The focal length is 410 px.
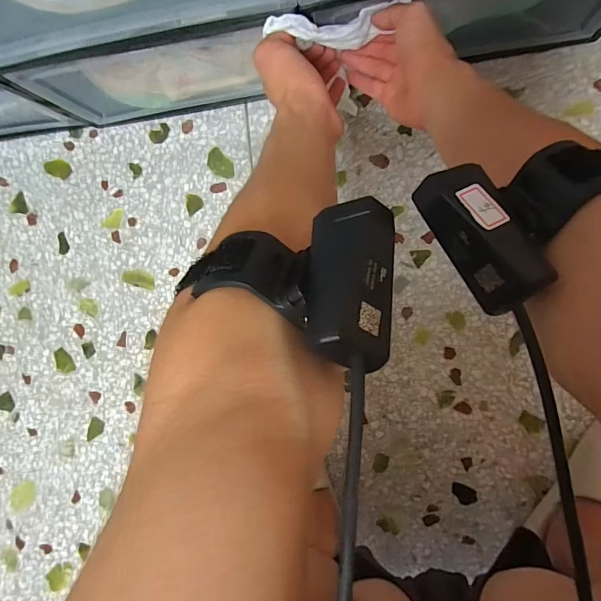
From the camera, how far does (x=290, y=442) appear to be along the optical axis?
14.8 cm

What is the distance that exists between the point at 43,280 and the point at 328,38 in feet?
1.762

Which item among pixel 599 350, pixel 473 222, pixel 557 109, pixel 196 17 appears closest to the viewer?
pixel 599 350

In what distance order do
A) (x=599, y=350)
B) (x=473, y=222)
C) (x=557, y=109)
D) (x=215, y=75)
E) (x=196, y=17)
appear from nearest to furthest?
(x=599, y=350)
(x=473, y=222)
(x=196, y=17)
(x=557, y=109)
(x=215, y=75)

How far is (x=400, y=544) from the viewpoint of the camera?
1.864 feet

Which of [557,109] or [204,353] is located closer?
[204,353]

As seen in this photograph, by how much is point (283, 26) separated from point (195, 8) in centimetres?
8.3

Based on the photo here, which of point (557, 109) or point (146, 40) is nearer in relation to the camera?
point (146, 40)

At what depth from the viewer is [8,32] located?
381 millimetres

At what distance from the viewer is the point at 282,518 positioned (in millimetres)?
131

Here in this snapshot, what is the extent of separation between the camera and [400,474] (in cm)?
55.9

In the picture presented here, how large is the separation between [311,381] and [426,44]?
0.309m

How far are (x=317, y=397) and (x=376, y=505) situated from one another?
47.7cm

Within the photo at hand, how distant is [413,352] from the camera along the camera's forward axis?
21.49 inches

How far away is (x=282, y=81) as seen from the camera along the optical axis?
331 mm

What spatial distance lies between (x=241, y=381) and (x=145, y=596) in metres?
0.068

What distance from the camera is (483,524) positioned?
1.806 ft

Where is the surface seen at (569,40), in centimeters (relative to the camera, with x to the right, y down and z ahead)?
(32.2, -31.1, 47.4)

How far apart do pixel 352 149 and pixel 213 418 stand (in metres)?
0.465

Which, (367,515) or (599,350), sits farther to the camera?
(367,515)

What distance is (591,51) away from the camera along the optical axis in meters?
0.476

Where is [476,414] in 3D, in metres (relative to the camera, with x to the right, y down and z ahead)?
(0.229, 0.148, 0.542)

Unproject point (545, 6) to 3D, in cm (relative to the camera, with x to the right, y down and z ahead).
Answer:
(28.5, -34.2, 45.7)
